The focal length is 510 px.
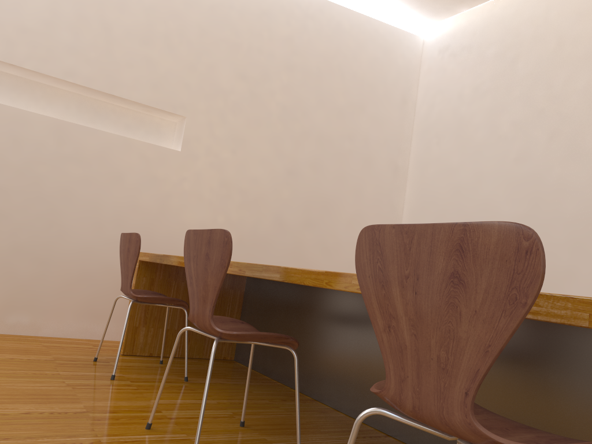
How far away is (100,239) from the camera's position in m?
3.43

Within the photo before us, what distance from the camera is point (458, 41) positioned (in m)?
4.69

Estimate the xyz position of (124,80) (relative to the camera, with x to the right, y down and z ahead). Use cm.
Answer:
(-118, -97, 354)

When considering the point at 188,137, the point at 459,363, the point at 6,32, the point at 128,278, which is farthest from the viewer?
the point at 188,137

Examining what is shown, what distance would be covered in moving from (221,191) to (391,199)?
67.7 inches

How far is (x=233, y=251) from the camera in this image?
3.94 metres

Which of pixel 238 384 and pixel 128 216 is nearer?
pixel 238 384

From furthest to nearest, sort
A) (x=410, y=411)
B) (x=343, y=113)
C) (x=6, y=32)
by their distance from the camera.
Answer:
(x=343, y=113) > (x=6, y=32) > (x=410, y=411)

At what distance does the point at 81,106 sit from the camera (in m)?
3.59

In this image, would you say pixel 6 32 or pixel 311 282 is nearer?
pixel 311 282

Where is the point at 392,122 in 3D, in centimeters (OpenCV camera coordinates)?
(92, -94, 485)

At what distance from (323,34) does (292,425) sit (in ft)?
11.2

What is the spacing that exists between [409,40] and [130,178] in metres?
3.05

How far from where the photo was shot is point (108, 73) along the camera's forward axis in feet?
11.4

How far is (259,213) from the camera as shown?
4.07m

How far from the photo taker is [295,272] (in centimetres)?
157

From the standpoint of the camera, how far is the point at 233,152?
396 cm

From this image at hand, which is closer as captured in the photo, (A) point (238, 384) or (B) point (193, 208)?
(A) point (238, 384)

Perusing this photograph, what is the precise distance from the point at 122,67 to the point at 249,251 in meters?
1.61

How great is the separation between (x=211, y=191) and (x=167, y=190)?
337 millimetres

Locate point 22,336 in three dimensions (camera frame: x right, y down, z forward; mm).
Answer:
(-1666, 700, 3126)

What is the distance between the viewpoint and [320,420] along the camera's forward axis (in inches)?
86.4

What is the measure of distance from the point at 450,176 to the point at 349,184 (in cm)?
88
